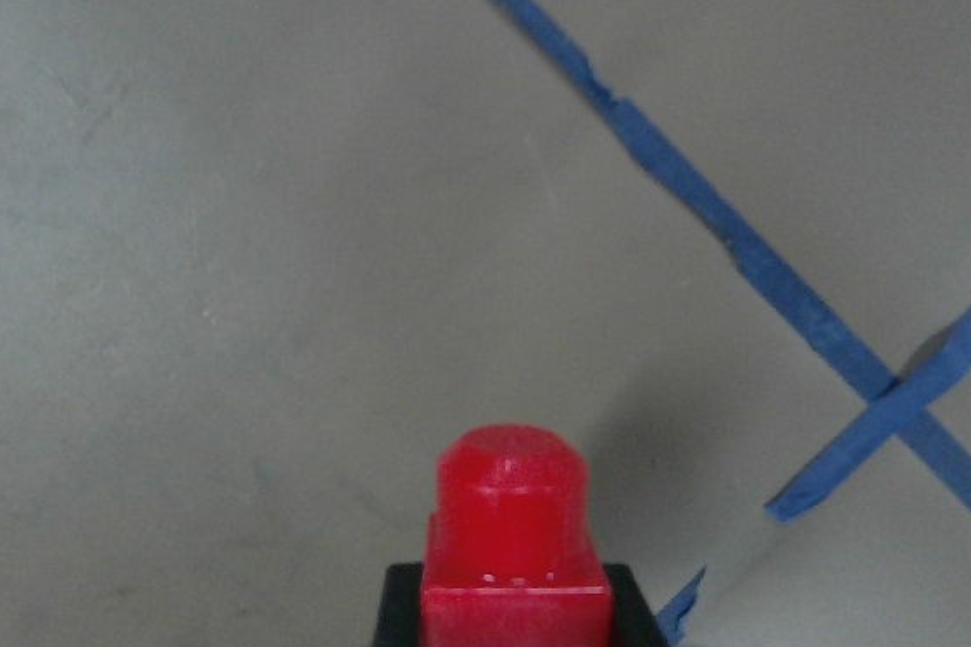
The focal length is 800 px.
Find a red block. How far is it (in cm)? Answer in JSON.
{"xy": [516, 589], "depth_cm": 13.4}
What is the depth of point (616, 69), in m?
0.19
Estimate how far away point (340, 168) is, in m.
0.19
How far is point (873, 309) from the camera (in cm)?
20.1
